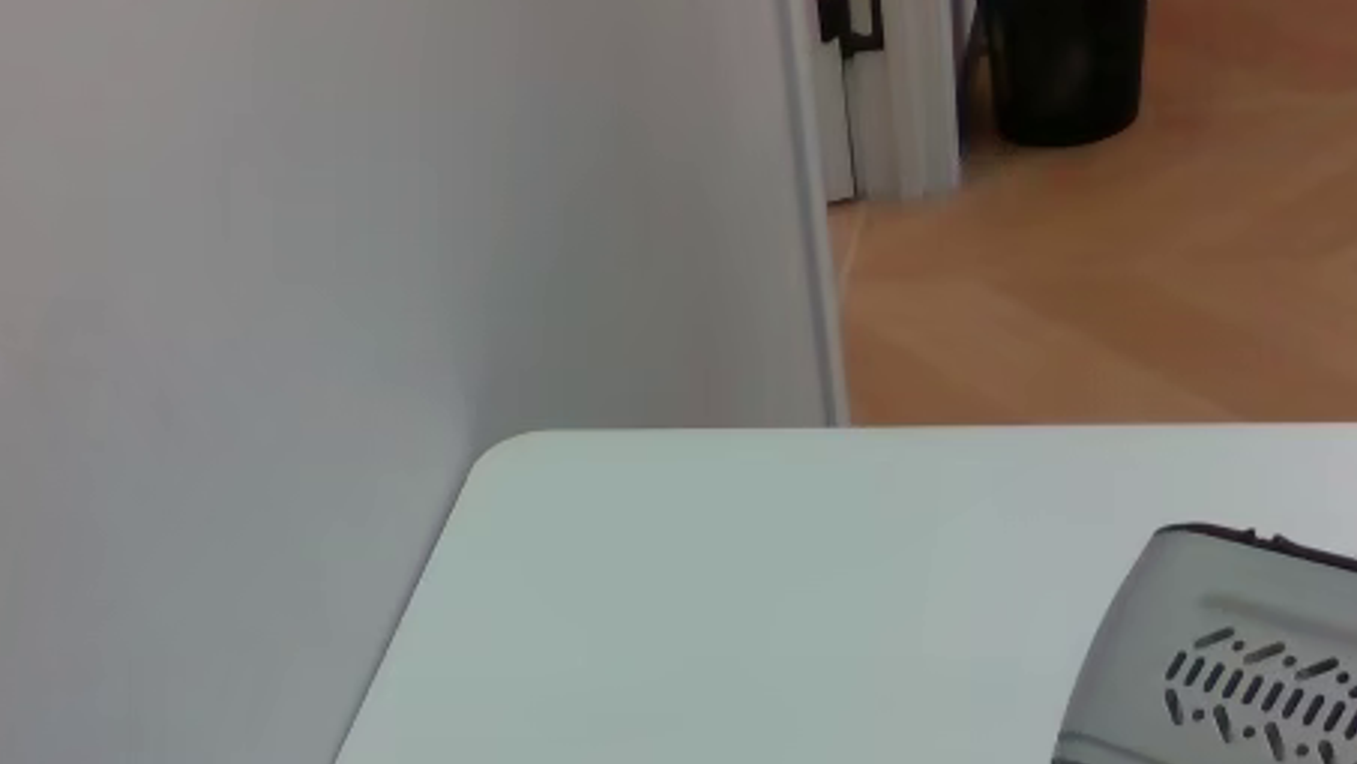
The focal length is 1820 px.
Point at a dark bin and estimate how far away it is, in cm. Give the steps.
Position in the image: (1064, 13)
Endpoints: (981, 19), (1145, 19)
Size in the image = 1145 - 981 = 164 px
Actual size ≈ 18.3 cm
Depth = focal length × actual size / size in the image = 1820 × 18.3 / 164 = 203.1 cm
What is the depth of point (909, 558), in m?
0.672
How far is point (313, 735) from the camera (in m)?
0.647
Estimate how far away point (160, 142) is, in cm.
53.6
